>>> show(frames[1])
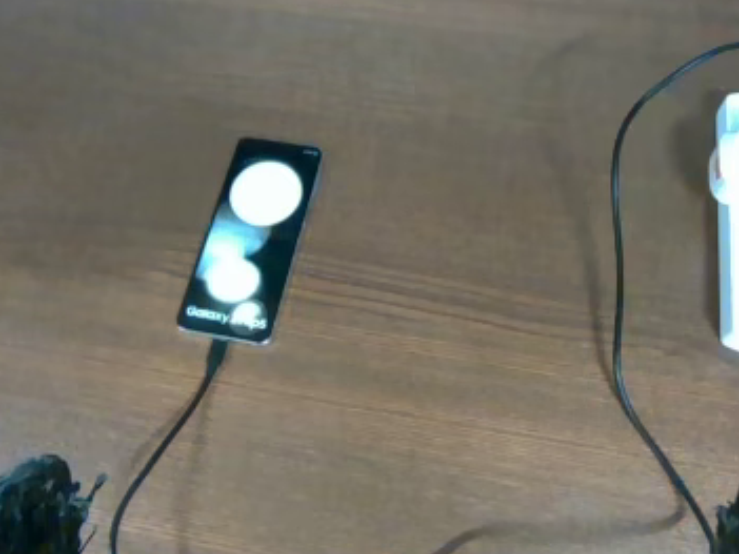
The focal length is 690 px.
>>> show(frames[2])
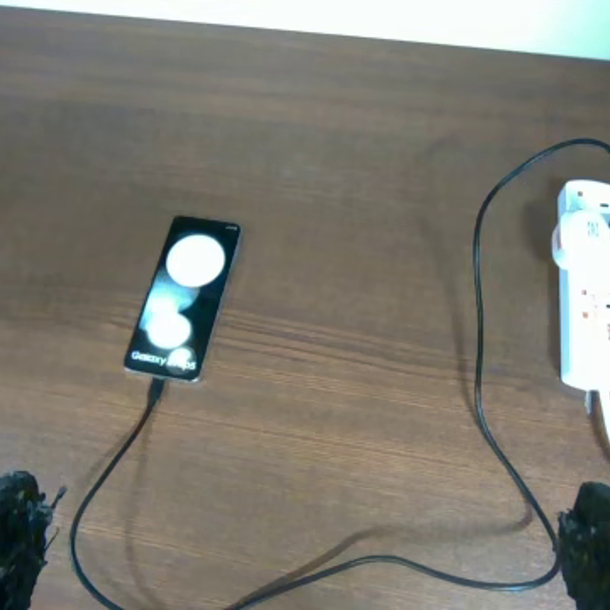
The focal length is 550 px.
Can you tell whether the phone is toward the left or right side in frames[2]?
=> left
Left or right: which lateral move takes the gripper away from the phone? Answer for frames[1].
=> right
